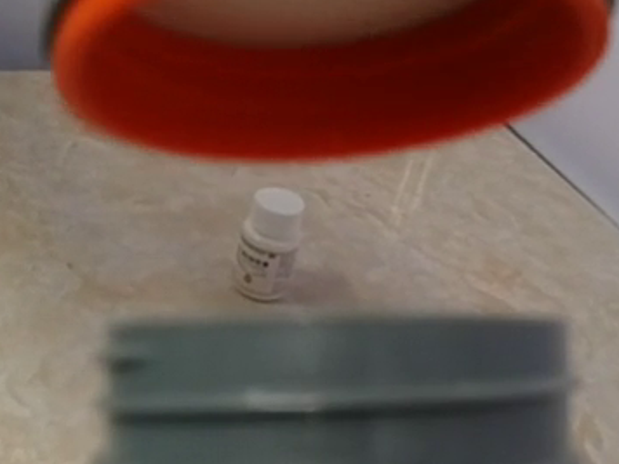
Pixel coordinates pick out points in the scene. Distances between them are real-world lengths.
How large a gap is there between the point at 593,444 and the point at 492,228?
220mm

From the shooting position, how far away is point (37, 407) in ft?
1.306

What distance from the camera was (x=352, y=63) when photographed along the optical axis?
0.359 ft

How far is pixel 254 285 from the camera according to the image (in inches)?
19.77

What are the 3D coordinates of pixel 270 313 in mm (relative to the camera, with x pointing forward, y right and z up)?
(502, -22, -46)

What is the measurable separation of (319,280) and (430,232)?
12.0 cm

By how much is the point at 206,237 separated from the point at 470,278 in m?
0.178

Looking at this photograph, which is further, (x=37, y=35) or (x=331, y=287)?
(x=37, y=35)

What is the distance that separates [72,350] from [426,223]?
0.293 meters

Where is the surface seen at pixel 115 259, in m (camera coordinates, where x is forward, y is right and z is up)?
(0.507, -0.112, -0.016)

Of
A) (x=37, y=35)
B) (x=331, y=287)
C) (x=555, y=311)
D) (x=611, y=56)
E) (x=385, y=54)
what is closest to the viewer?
(x=385, y=54)

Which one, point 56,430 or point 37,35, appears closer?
point 56,430

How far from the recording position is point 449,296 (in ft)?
1.845

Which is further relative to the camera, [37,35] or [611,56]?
[611,56]

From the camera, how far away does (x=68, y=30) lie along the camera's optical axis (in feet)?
0.231

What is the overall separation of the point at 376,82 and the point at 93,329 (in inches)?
14.57

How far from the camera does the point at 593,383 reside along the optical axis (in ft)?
1.709

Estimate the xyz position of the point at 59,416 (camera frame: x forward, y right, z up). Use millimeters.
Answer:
(397, -116, -84)

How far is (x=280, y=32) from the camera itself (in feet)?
0.342

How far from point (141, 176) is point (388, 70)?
0.500m

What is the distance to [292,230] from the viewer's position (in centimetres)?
49.1

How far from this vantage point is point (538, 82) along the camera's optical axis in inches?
3.49

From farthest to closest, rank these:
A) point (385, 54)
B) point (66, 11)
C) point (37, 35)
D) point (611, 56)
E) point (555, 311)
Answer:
point (611, 56), point (37, 35), point (555, 311), point (385, 54), point (66, 11)
